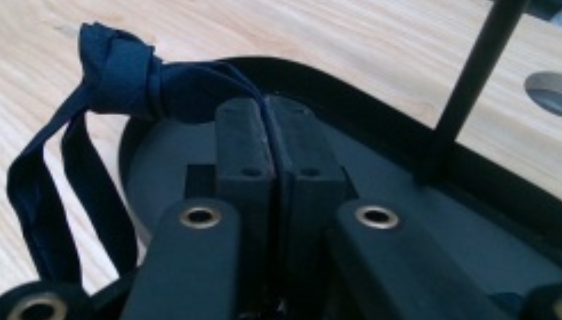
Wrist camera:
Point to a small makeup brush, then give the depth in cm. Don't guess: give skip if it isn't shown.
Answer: skip
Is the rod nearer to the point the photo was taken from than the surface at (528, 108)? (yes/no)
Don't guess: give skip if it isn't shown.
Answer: yes
